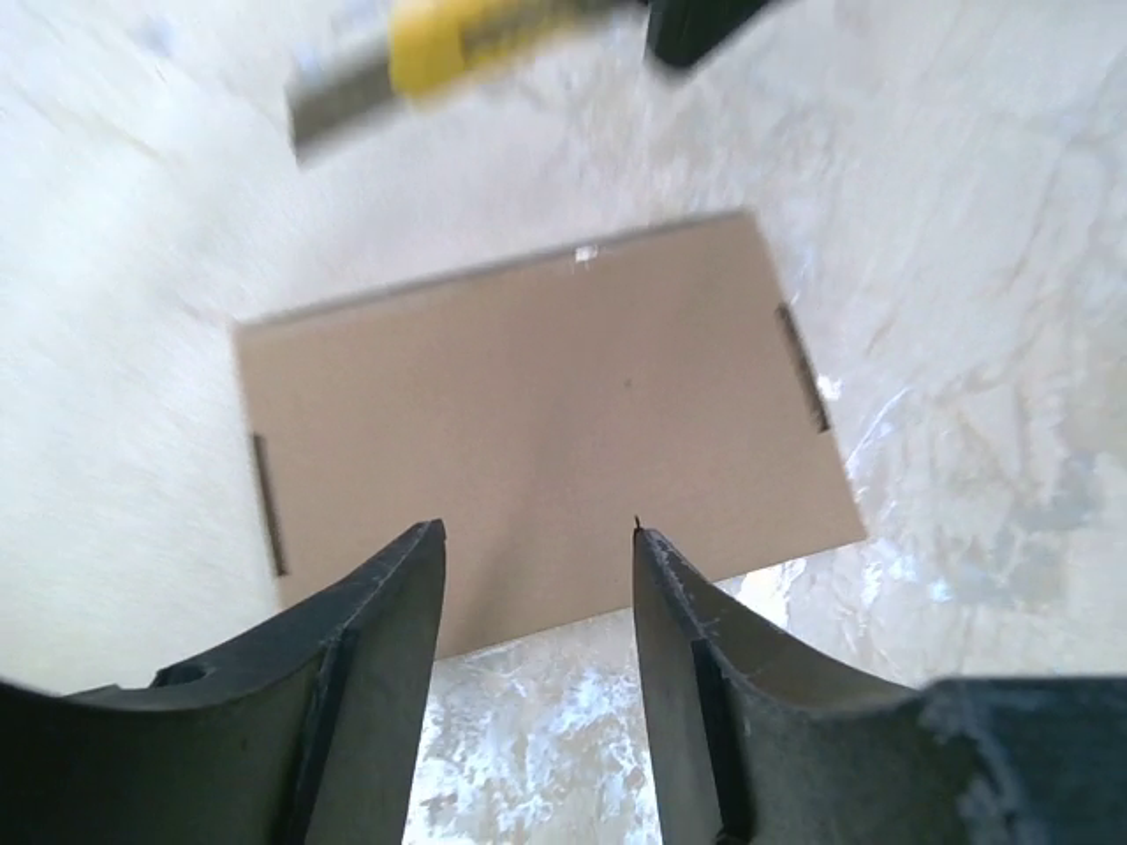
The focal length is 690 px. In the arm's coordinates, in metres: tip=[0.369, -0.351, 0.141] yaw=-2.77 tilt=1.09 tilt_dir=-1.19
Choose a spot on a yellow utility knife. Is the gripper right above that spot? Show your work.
Yellow utility knife: pixel (441, 39)
Going straight down, the gripper lands at: (550, 564)
Gap right in the image ≈ -0.020 m
Gap up in the image ≈ 0.105 m
Image right, in the arm's axes = (cos(yaw), sin(yaw)) = (cos(-2.77), sin(-2.77)) = (-0.932, -0.363)
Image up, in the arm's axes = (-sin(yaw), cos(yaw)) = (0.363, -0.932)
Move = gap right × image right + gap up × image up = -0.020 × (-0.932, -0.363) + 0.105 × (0.363, -0.932) = (0.057, -0.091) m
Target = tip + move = (0.369, -0.351) + (0.057, -0.091) = (0.426, -0.442) m
Length of the move = √(0.057² + (-0.091)²) = 0.107 m
Lined up (within 0.02 m)? 0.107 ≥ 0.02, so no
